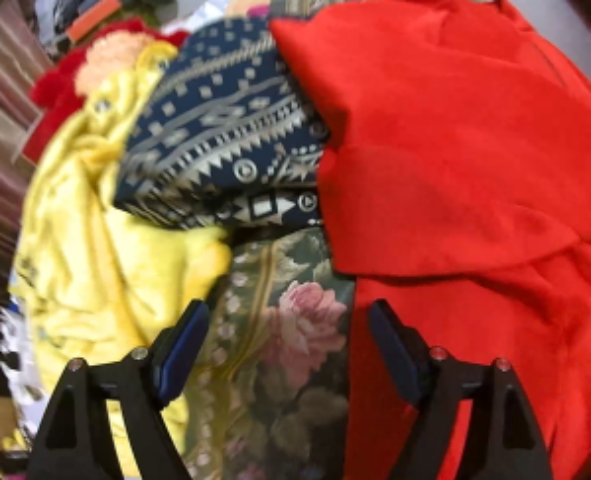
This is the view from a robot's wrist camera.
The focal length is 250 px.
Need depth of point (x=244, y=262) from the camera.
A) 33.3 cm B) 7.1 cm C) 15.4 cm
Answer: C) 15.4 cm
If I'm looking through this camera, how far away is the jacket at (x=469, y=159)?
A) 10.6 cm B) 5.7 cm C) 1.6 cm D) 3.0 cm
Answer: A) 10.6 cm
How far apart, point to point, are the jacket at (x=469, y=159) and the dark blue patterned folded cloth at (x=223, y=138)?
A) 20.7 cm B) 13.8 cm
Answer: B) 13.8 cm
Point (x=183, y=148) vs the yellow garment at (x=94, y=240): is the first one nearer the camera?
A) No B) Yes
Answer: B) Yes
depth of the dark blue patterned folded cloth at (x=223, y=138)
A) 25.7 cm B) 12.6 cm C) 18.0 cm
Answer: B) 12.6 cm
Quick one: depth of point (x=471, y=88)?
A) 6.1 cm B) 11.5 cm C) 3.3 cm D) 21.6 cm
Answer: B) 11.5 cm
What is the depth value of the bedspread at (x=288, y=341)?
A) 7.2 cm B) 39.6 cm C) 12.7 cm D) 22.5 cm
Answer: C) 12.7 cm
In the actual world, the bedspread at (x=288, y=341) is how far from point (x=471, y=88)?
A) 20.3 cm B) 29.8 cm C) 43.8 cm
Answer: A) 20.3 cm
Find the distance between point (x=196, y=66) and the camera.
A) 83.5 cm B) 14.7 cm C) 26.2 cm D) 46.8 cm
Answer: B) 14.7 cm
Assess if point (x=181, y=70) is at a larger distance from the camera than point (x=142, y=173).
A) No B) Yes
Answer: B) Yes
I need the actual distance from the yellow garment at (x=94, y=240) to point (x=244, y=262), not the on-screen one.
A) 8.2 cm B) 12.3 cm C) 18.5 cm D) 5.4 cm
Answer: B) 12.3 cm
